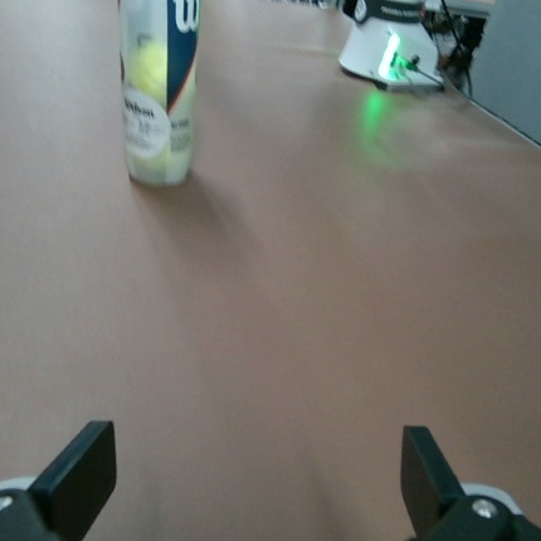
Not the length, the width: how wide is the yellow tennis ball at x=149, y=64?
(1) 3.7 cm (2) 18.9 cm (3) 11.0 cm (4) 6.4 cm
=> (1) 3.7 cm
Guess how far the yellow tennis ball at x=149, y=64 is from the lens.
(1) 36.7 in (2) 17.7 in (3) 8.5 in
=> (2) 17.7 in
